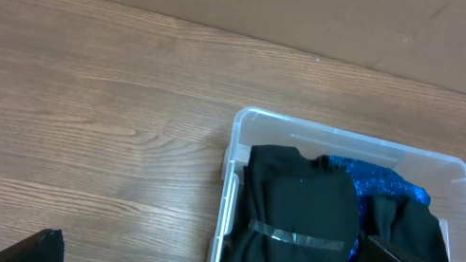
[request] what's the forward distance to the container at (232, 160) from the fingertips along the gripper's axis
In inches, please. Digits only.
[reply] 11.9
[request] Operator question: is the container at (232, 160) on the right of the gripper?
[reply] Yes
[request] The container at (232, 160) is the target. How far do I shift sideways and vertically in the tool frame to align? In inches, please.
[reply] right by 1.1, then down by 5.6
